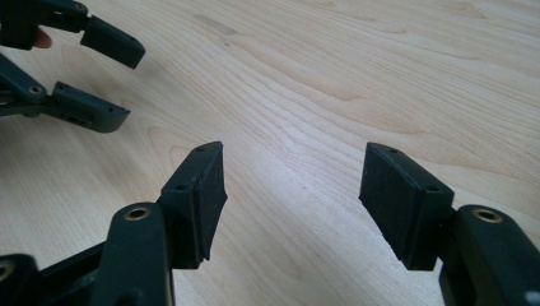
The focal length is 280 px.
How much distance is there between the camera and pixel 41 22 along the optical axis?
18.8 centimetres

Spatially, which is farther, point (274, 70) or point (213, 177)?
point (274, 70)

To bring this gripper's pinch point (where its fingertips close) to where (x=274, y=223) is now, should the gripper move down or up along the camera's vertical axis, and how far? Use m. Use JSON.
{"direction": "down", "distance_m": 0.035}

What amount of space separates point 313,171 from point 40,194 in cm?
18.7

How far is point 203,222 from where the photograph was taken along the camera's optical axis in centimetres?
7.6

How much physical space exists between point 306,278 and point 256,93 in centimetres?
14.2

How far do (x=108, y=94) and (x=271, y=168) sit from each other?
16.3cm

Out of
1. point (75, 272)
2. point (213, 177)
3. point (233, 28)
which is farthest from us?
point (233, 28)

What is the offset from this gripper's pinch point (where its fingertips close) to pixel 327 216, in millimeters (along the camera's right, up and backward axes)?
(26, -31, -51)

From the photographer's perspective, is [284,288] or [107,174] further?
[107,174]

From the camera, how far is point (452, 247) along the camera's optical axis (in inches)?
2.72

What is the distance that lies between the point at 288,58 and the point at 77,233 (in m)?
0.206

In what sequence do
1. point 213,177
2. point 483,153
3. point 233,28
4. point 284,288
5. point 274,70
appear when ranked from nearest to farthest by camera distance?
point 213,177, point 284,288, point 483,153, point 274,70, point 233,28

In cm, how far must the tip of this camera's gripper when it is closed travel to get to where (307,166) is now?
7.3

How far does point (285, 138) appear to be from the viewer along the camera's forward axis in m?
0.197

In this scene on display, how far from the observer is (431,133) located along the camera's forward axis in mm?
190

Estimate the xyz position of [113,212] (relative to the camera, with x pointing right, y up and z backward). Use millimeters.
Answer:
(-100, -38, -177)

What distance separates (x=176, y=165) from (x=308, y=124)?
0.324 feet

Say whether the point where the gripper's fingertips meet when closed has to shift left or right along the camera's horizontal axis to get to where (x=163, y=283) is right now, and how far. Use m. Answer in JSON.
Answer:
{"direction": "left", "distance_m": 0.028}

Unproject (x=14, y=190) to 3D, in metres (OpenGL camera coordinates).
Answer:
(-0.178, -0.026, -0.192)

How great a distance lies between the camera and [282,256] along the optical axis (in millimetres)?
153

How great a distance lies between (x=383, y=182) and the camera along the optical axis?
89mm

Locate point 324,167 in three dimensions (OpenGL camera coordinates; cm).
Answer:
(3.6, -1.0, -18.2)

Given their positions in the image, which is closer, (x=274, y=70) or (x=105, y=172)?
(x=105, y=172)

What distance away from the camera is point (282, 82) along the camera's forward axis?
0.753ft

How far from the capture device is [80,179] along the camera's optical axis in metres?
0.193

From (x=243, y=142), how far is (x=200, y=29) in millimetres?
154
